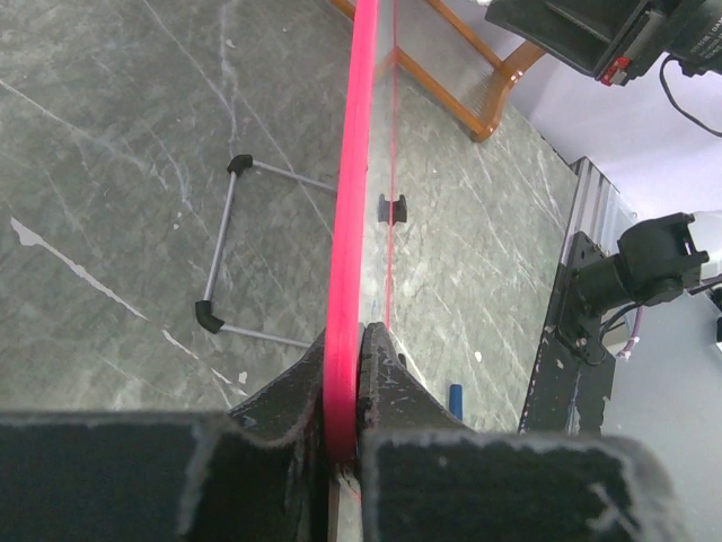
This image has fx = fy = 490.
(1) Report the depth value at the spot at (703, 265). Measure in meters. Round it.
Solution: 0.49
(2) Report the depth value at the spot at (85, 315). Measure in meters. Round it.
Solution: 0.31
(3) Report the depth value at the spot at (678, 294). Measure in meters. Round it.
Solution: 0.51
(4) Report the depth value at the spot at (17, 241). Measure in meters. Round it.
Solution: 0.30
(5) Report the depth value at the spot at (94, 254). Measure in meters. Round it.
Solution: 0.32
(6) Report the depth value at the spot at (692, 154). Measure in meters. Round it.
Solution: 0.73
